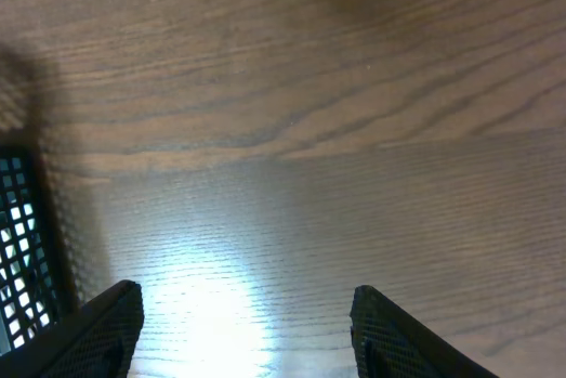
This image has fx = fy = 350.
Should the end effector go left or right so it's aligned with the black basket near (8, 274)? left
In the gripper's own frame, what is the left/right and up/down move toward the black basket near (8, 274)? 163 mm left, 86 mm down
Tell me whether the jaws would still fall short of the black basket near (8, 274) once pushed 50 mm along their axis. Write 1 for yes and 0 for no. 1
